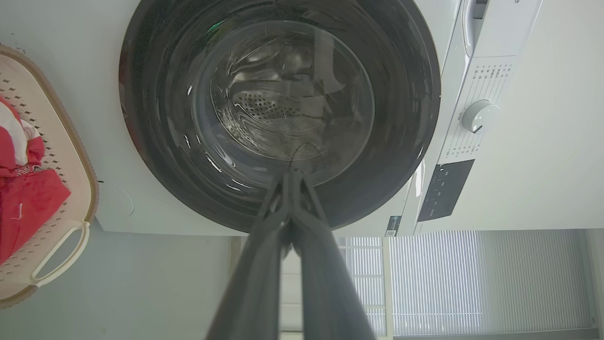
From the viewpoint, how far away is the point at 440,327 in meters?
1.56

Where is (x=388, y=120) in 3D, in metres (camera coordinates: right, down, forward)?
(0.141, -0.081, 0.427)

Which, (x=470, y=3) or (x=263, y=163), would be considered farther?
(x=263, y=163)

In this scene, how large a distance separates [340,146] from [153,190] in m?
0.40

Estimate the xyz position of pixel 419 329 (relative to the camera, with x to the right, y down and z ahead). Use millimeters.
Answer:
(700, 948, 1574)

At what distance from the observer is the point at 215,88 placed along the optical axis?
0.46 meters

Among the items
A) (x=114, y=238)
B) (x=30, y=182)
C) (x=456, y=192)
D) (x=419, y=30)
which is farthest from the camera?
(x=114, y=238)

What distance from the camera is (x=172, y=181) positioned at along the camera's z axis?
47.4 centimetres

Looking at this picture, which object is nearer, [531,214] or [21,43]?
[21,43]

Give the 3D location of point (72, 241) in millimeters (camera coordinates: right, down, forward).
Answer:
(-452, 140, 506)

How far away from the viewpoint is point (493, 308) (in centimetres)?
148.2

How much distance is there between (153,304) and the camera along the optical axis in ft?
2.94

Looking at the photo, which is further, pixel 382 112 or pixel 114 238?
pixel 114 238

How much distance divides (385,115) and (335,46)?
5.30 inches

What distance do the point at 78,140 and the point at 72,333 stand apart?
1.547ft

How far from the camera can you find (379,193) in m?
0.49

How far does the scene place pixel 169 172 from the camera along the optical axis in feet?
1.52

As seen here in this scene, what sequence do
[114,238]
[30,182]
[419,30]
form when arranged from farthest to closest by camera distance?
[114,238] → [30,182] → [419,30]

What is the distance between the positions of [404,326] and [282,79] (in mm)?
1709

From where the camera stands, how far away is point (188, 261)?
1.14 meters

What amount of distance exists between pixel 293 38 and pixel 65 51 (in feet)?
1.18

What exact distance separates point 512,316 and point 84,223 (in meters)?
1.98

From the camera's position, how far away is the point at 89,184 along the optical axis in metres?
0.45
